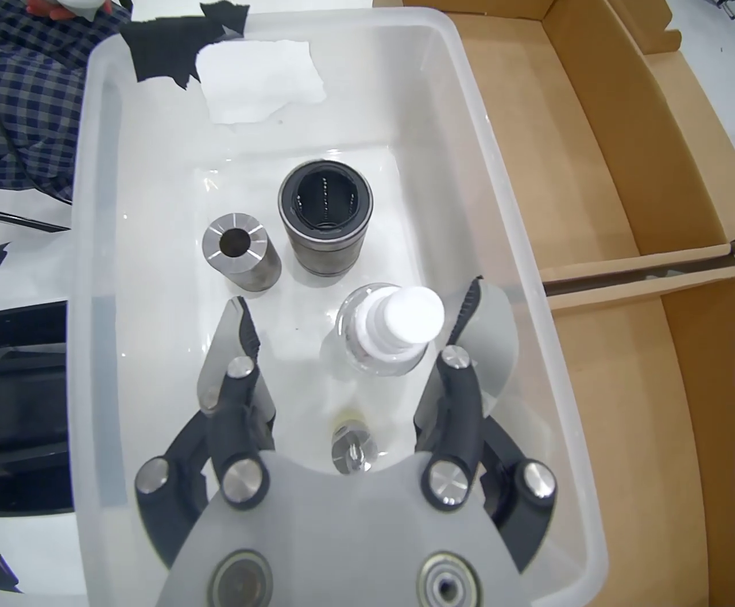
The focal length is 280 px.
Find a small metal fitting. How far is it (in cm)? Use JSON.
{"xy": [352, 446], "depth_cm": 14.4}
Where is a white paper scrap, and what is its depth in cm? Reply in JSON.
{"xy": [258, 79], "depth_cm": 16.4}
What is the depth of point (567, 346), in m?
0.213
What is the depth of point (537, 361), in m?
0.118
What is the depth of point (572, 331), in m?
0.216
